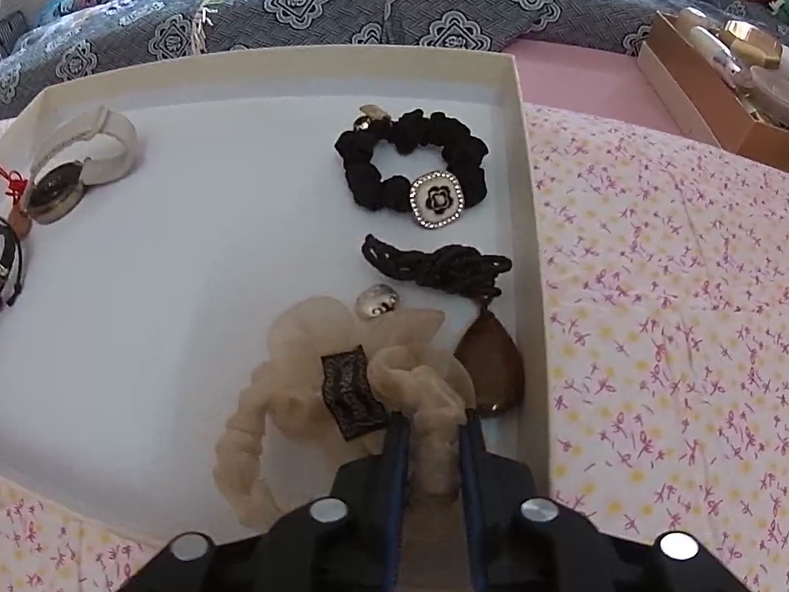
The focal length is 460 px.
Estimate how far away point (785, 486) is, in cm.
12.9
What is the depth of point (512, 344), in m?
0.15
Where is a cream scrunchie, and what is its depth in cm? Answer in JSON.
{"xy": [418, 380], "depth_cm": 11.9}
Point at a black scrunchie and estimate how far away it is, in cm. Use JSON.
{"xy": [463, 152], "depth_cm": 18.9}
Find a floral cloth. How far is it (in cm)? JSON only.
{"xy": [764, 377], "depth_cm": 15.5}
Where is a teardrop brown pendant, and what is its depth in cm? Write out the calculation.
Position in the image: (488, 353)
Opposite edges: (474, 321), (509, 410)
Size in pixels = √((509 - 474)² + (410 - 321)²) = 96 px
Real size ≈ 3.2 cm
Distance from the camera = focal length × real size / size in pixels = 460 × 3.2 / 96 = 15.3 cm
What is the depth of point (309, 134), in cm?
21.9
